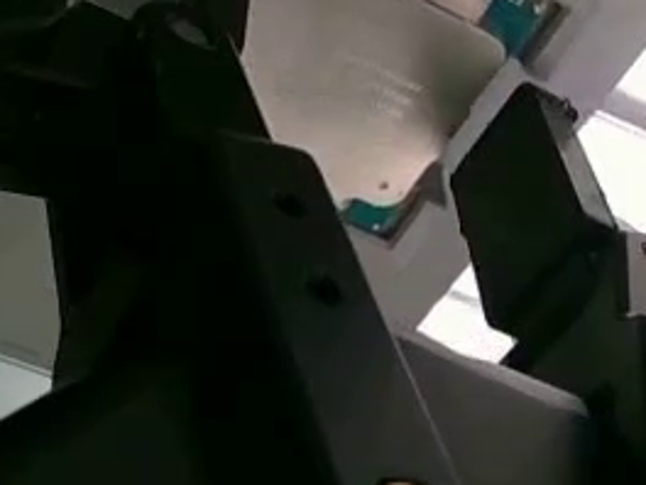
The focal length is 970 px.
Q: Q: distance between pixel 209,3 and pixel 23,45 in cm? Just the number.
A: 2.9
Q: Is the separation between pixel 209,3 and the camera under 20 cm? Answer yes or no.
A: Yes.
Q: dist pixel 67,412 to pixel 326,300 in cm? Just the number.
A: 2.4
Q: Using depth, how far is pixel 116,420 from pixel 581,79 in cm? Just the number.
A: 12.0
